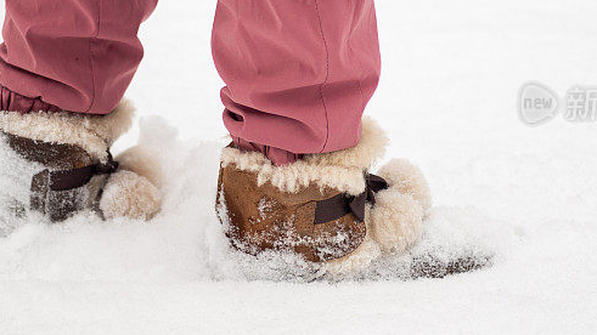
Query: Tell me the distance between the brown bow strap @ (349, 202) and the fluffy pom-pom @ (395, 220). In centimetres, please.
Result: About 3.7 centimetres apart.
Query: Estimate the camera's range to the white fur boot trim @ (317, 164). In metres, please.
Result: Estimated at 0.669 metres.
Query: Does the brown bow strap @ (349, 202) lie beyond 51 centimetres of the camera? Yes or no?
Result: Yes.
